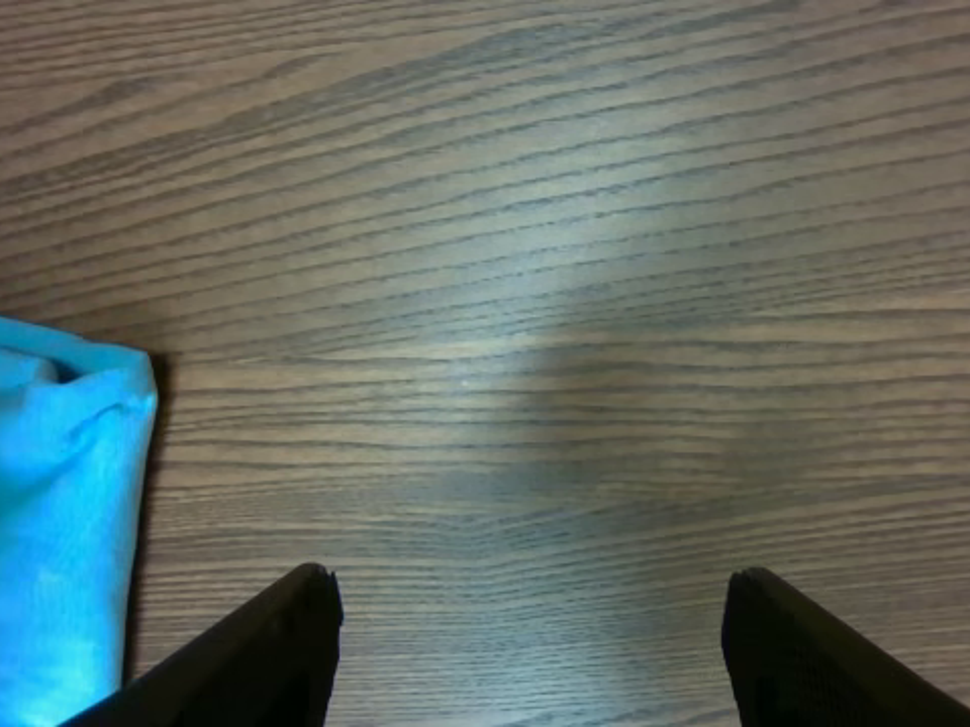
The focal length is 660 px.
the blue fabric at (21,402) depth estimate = 25.9cm
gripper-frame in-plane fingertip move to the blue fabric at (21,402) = left by 20.4cm; down by 5.2cm
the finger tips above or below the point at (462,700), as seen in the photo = above
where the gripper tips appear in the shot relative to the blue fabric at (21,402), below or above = below
